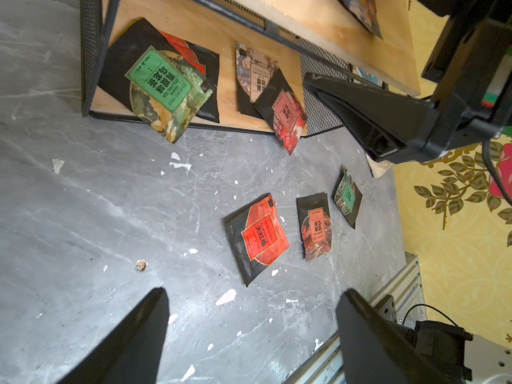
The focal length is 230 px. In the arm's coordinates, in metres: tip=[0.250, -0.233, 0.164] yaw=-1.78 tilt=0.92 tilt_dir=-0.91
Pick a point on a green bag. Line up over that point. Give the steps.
Green bag: pixel (164, 87)
Where the gripper would land: (140, 254)
Gap right in the picture: about 0.002 m
Gap up in the picture: about 0.143 m
Picture right, in the arm's axes = (cos(yaw), sin(yaw)) = (cos(-1.78), sin(-1.78)) = (-0.208, -0.978)
Picture up, in the arm's axes = (-sin(yaw), cos(yaw)) = (0.978, -0.208)
Move = gap right * picture right + gap up * picture up = 0.002 * (-0.208, -0.978) + 0.143 * (0.978, -0.208) = (0.139, -0.032) m
New position = tip + move = (0.250, -0.233) + (0.139, -0.032) = (0.389, -0.265) m
Length of the move = sqrt(0.139^2 + (-0.032)^2) = 0.143 m
Lined up already (within 0.02 m)? 0.143 >= 0.02, so no
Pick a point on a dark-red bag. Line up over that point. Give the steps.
Dark-red bag: pixel (287, 119)
Where the gripper would land: (140, 254)
Gap right in the picture: about 0.178 m
Gap up in the picture: about 0.158 m
Picture right, in the arm's axes = (cos(yaw), sin(yaw)) = (cos(-1.78), sin(-1.78)) = (-0.208, -0.978)
Picture up, in the arm's axes = (-sin(yaw), cos(yaw)) = (0.978, -0.208)
Move = gap right * picture right + gap up * picture up = 0.178 * (-0.208, -0.978) + 0.158 * (0.978, -0.208) = (0.117, -0.207) m
New position = tip + move = (0.250, -0.233) + (0.117, -0.207) = (0.367, -0.440) m
Length of the move = sqrt(0.117^2 + (-0.207)^2) = 0.238 m
Lined up already (within 0.02 m)? 0.238 >= 0.02, so no
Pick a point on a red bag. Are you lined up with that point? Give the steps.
Red bag: pixel (182, 46)
Where the gripper would land: (140, 254)
Gap right in the picture: about 0.022 m
Gap up in the picture: about 0.197 m
Picture right, in the arm's axes = (cos(yaw), sin(yaw)) = (cos(-1.78), sin(-1.78)) = (-0.208, -0.978)
Picture up, in the arm's axes = (-sin(yaw), cos(yaw)) = (0.978, -0.208)
Move = gap right * picture right + gap up * picture up = 0.022 * (-0.208, -0.978) + 0.197 * (0.978, -0.208) = (0.188, -0.062) m
New position = tip + move = (0.250, -0.233) + (0.188, -0.062) = (0.438, -0.295) m
Length of the move = sqrt(0.188^2 + (-0.062)^2) = 0.198 m
Lined up (within 0.02 m)? 0.198 >= 0.02, so no
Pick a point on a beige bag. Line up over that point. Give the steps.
Beige bag: pixel (258, 73)
Where the gripper would land: (140, 254)
Gap right in the picture: about 0.124 m
Gap up in the picture: about 0.205 m
Picture right, in the arm's axes = (cos(yaw), sin(yaw)) = (cos(-1.78), sin(-1.78)) = (-0.208, -0.978)
Picture up, in the arm's axes = (-sin(yaw), cos(yaw)) = (0.978, -0.208)
Move = gap right * picture right + gap up * picture up = 0.124 * (-0.208, -0.978) + 0.205 * (0.978, -0.208) = (0.175, -0.164) m
New position = tip + move = (0.250, -0.233) + (0.175, -0.164) = (0.425, -0.397) m
Length of the move = sqrt(0.175^2 + (-0.164)^2) = 0.240 m
Lined up already (within 0.02 m)? 0.240 >= 0.02, so no
